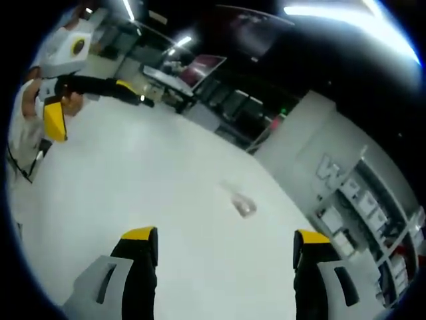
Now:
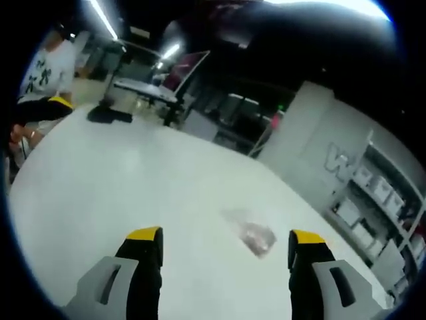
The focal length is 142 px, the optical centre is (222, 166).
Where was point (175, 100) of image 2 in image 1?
[191, 94]
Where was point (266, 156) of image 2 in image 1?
[262, 155]
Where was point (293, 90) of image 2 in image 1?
[298, 96]
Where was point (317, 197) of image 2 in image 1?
[305, 201]
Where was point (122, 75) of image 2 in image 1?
[135, 57]
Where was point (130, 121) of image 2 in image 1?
[151, 106]
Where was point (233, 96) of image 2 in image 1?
[239, 93]
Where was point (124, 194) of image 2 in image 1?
[158, 158]
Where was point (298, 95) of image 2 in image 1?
[302, 101]
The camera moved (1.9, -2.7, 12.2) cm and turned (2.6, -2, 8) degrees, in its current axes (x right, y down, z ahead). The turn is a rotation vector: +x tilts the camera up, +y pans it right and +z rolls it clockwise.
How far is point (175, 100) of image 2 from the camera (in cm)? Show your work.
In image 1: (191, 94)
Lens distortion: too large to triangulate
Estimated depth ≈ 49.3 cm
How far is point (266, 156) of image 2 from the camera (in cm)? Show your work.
In image 1: (262, 155)
Lens distortion: small
Without the rotation = (262, 155) rotated by (-2.6, 2, -8) degrees = (266, 156)
Disparity in x = 266 - 266 = 0 px, too small to triangulate
Estimated depth ≈ 261.9 cm
